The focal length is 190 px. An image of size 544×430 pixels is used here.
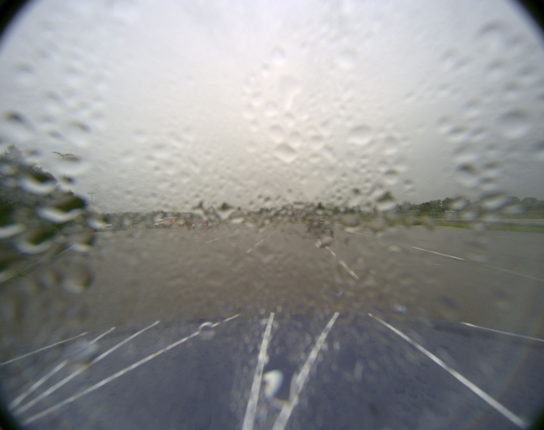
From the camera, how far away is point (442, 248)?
853cm

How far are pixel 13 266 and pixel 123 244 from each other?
27.2 feet

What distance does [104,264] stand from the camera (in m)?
7.36

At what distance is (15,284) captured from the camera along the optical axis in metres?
5.18

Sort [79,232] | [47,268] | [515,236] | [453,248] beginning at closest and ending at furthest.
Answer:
[47,268] → [453,248] → [515,236] → [79,232]

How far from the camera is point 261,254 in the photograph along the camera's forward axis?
8.48 m

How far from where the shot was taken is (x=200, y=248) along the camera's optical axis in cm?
1068

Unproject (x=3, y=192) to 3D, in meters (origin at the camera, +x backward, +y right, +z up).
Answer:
(-11.24, -15.88, 1.45)

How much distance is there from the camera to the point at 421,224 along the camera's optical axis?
2045cm

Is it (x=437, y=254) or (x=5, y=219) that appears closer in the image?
(x=437, y=254)

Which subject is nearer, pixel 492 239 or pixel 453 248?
pixel 453 248

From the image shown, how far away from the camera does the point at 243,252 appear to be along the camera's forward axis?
8915mm

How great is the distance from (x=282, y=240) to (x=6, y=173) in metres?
17.6

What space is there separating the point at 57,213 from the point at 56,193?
2.00 m

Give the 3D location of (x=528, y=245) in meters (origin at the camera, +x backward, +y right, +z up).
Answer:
(-8.04, 10.73, -1.19)

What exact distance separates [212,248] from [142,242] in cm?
715

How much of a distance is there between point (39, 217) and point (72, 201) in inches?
274

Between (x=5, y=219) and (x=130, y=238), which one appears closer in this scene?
(x=5, y=219)

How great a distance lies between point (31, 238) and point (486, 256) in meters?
23.1

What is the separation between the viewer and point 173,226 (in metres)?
38.3

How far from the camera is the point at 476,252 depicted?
289 inches

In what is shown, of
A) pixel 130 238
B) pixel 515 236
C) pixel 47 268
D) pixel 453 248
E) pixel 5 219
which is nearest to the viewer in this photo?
pixel 47 268

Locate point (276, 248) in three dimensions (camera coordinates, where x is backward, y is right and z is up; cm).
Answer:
(-981, 20, -163)
